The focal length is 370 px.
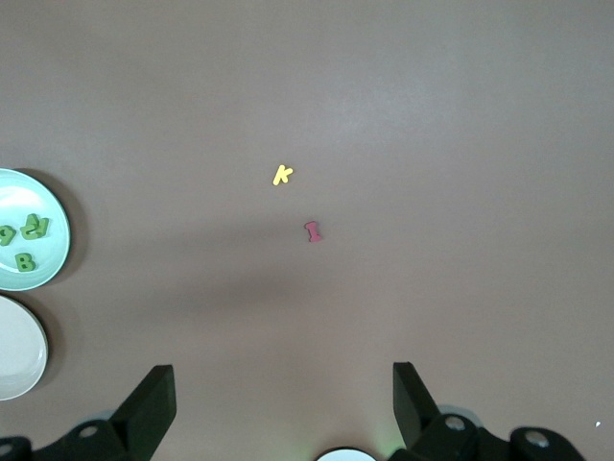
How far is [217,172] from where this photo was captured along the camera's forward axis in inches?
23.96

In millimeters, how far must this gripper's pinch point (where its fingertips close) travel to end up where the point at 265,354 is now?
535

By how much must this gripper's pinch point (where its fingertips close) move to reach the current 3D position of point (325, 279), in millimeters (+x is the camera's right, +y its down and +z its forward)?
(39, 23, 478)

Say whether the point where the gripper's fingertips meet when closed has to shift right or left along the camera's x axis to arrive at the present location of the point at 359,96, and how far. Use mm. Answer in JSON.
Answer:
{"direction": "right", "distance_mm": 90}

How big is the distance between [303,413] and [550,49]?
2.431ft

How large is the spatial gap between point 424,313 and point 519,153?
0.31 metres

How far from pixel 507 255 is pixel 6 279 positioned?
85.0 cm

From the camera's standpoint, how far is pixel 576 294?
645 mm

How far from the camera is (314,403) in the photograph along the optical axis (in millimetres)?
686

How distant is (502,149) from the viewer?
23.67 inches

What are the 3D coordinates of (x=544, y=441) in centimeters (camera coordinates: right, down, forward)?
(6.0, 5.3, 9.3)

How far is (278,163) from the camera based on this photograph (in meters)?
0.61

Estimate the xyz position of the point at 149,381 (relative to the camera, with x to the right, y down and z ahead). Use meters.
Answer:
(-0.057, 0.053, 0.131)

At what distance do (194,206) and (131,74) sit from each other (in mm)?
228

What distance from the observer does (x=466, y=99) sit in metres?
0.59

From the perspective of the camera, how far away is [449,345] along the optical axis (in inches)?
26.19

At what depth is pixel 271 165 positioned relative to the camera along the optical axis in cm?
60.7

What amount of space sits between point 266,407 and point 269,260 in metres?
0.28

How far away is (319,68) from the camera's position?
0.58 m

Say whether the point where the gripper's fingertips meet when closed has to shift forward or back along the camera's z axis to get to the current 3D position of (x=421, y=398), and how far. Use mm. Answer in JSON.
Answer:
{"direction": "back", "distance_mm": 45}

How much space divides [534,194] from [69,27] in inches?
31.10

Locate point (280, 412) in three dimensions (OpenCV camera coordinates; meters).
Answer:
(-0.054, 0.337, 0.690)
